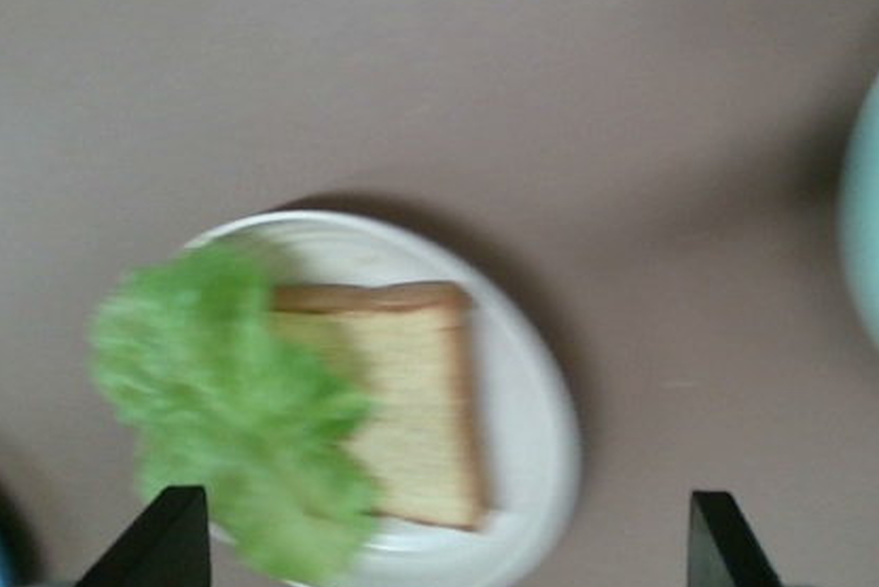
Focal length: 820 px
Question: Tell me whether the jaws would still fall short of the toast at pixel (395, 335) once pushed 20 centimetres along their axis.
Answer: No.

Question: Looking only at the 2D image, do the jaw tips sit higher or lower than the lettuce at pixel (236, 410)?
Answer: Lower.

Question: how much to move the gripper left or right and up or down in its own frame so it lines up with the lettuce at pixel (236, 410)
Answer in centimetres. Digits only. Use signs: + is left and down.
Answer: [10.4, 4.5]

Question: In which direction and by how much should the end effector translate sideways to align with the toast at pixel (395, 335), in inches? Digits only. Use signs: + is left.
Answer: 1.4

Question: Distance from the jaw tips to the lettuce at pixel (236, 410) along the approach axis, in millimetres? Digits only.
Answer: 178

